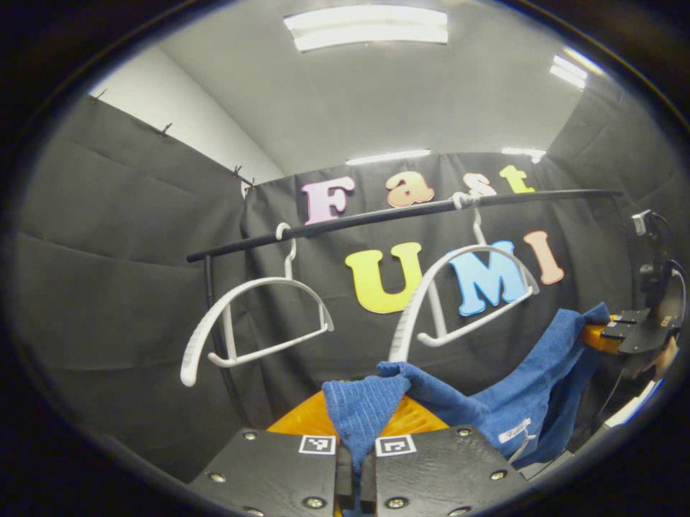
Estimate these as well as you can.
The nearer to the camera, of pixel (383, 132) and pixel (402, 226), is pixel (402, 226).
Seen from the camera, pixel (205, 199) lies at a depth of ninety-seven centimetres.
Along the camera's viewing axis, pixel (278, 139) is two hundred fifteen centimetres out.
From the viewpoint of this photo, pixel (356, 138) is two hundred twenty centimetres away.
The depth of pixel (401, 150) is two hundred thirty-five centimetres.
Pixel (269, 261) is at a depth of one hundred eight centimetres.
